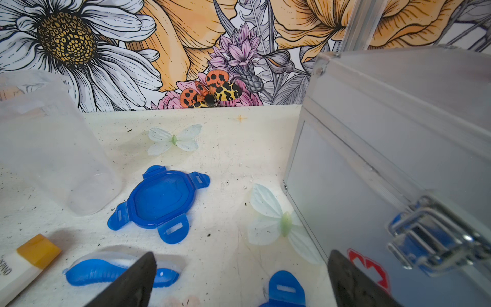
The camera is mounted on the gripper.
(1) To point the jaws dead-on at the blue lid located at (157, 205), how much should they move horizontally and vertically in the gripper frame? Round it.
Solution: Left 11 cm, then down 6 cm.
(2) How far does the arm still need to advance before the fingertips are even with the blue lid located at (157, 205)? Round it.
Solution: 11 cm.
